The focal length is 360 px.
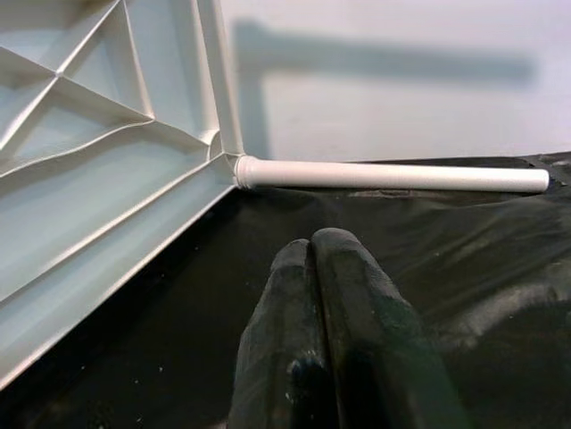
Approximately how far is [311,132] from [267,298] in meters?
0.556

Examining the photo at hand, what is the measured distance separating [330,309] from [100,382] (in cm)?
22.9

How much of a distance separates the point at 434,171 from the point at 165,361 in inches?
15.57

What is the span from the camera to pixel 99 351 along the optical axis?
0.807ft

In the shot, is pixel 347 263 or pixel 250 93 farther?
pixel 250 93

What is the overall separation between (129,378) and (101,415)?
0.026 meters

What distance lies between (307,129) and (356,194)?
0.178 meters

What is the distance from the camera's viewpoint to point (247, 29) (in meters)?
0.554

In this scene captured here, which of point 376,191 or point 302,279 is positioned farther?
point 376,191

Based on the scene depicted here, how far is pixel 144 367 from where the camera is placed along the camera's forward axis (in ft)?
0.793

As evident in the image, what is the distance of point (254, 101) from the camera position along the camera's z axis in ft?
1.968

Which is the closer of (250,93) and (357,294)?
(357,294)

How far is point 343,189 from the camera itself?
0.483 meters

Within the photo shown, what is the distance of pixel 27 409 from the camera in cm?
21.3

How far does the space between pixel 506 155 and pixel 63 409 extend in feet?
2.074

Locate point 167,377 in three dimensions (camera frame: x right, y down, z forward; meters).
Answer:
(-0.077, 0.109, 0.235)

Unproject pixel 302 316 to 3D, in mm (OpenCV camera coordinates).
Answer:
(3, 19, 63)

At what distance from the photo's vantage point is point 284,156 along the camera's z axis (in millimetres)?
624

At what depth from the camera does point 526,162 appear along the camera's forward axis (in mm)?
555

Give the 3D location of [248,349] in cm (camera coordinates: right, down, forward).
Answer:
(-0.6, 2.4, 6.1)

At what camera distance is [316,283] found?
2.87 inches
